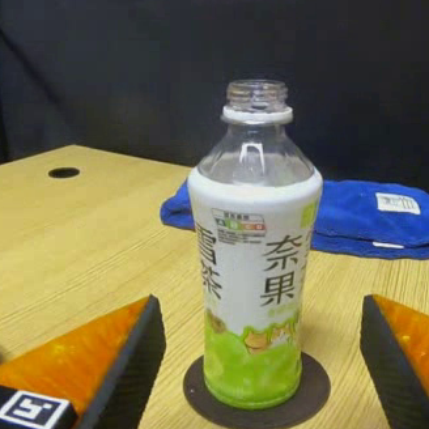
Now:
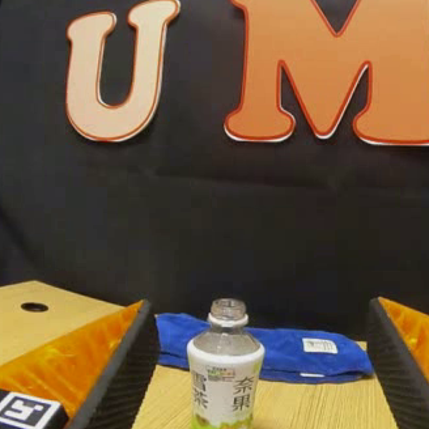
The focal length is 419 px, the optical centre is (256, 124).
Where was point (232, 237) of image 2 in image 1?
[294, 35]
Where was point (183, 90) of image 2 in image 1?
out of view
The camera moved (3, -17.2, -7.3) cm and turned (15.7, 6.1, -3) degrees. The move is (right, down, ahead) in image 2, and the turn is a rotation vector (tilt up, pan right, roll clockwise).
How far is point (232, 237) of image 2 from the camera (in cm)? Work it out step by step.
Same point in image 1: (294, 35)
Lens distortion: too large to triangulate
Depth ~ 60.1 cm
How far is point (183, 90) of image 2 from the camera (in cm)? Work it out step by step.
Same point in image 1: out of view, so can't triangulate
Depth ~ 66.5 cm
